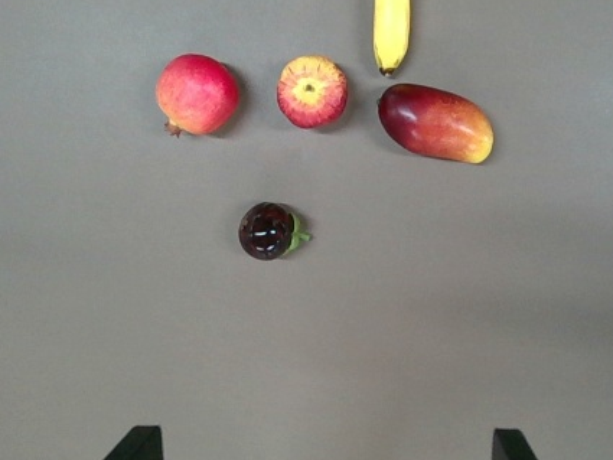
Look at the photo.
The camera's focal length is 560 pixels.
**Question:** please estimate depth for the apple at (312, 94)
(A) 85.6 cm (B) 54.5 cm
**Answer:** B

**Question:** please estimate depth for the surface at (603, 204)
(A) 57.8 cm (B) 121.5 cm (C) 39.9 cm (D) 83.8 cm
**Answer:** A

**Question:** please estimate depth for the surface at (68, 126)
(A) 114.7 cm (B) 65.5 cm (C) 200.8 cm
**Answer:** B

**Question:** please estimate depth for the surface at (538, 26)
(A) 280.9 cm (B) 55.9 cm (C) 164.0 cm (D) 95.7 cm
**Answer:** B

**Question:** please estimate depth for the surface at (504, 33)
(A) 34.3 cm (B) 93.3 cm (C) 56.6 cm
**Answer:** C

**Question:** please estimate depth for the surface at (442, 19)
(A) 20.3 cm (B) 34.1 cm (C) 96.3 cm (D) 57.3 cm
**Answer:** D

